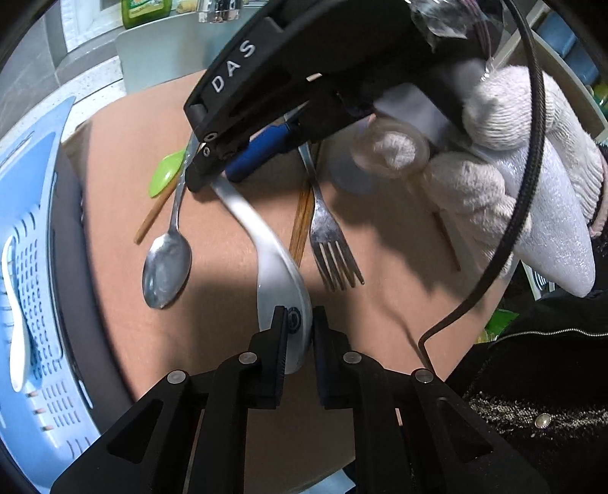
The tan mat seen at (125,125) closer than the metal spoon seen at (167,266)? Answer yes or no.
no

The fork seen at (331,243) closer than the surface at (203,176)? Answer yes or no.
no

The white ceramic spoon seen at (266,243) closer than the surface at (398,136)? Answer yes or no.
no

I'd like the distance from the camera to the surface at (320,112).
12.2 centimetres

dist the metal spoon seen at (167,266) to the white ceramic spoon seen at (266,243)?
6.3 centimetres

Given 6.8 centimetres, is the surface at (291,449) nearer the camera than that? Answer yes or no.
no

